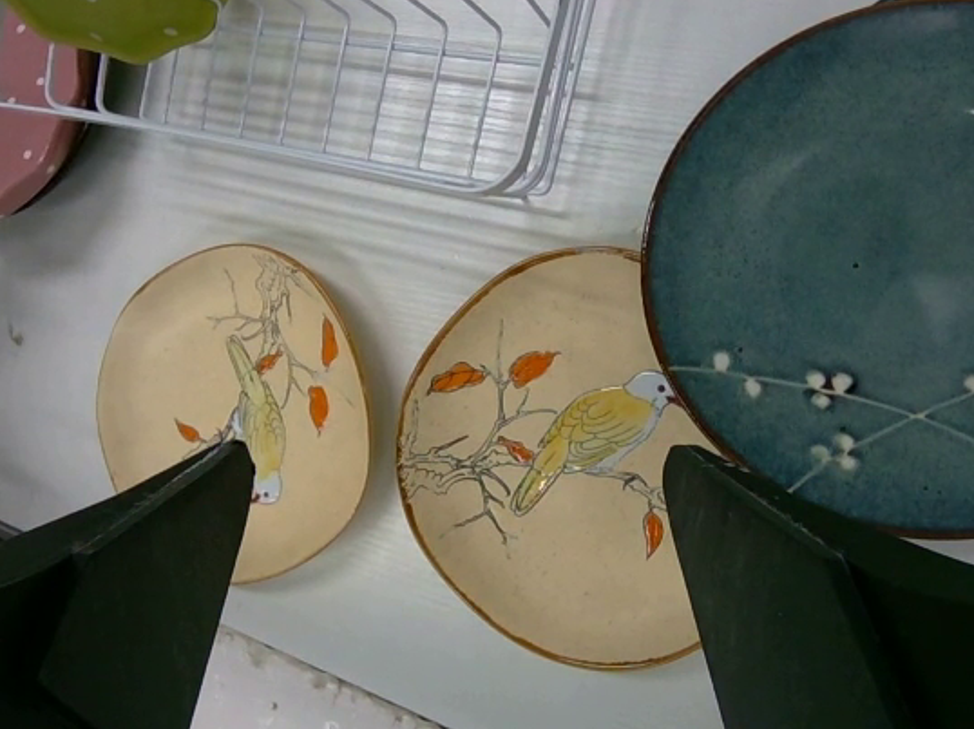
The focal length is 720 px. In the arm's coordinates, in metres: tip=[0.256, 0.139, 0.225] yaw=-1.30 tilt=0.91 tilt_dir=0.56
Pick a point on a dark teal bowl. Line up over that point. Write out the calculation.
Dark teal bowl: pixel (844, 228)
Spot straight below the gripper: (615, 401)
Offset right in the picture ≈ 0.100 m
Offset up in the picture ≈ 0.075 m
Picture right, in the arm's axes = (cos(yaw), sin(yaw)) = (cos(-1.30), sin(-1.30)) = (0.267, -0.964)
Picture up, in the arm's axes = (-sin(yaw), cos(yaw)) = (0.964, 0.267)
Move = offset right * picture right + offset up * picture up = 0.100 * (0.267, -0.964) + 0.075 * (0.964, 0.267) = (0.099, -0.076) m
New position = tip + move = (0.256, 0.139) + (0.099, -0.076) = (0.355, 0.063) m
Length of the move = sqrt(0.099^2 + (-0.076)^2) = 0.125 m
Lined up before the move (within 0.02 m)? 0.125 >= 0.02, so no
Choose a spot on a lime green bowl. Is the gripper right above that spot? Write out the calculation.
Lime green bowl: pixel (136, 6)
Spot straight below the gripper: (615, 401)
Offset right in the picture ≈ -0.239 m
Offset up in the picture ≈ 0.211 m
Picture right, in the arm's axes = (cos(yaw), sin(yaw)) = (cos(-1.30), sin(-1.30)) = (0.267, -0.964)
Picture up, in the arm's axes = (-sin(yaw), cos(yaw)) = (0.964, 0.267)
Move = offset right * picture right + offset up * picture up = -0.239 * (0.267, -0.964) + 0.211 * (0.964, 0.267) = (0.140, 0.287) m
New position = tip + move = (0.256, 0.139) + (0.140, 0.287) = (0.396, 0.426) m
Length of the move = sqrt(0.140^2 + 0.287^2) = 0.319 m
Lined up (within 0.02 m)? 0.319 >= 0.02, so no
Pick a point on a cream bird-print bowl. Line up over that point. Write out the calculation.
Cream bird-print bowl: pixel (229, 350)
Spot straight below the gripper: (615, 401)
Offset right in the picture ≈ -0.234 m
Offset up in the picture ≈ 0.027 m
Picture right, in the arm's axes = (cos(yaw), sin(yaw)) = (cos(-1.30), sin(-1.30)) = (0.267, -0.964)
Picture up, in the arm's axes = (-sin(yaw), cos(yaw)) = (0.964, 0.267)
Move = offset right * picture right + offset up * picture up = -0.234 * (0.267, -0.964) + 0.027 * (0.964, 0.267) = (-0.036, 0.233) m
New position = tip + move = (0.256, 0.139) + (-0.036, 0.233) = (0.220, 0.372) m
Length of the move = sqrt((-0.036)^2 + 0.233^2) = 0.236 m
Lined up before the move (within 0.02 m)? 0.236 >= 0.02, so no
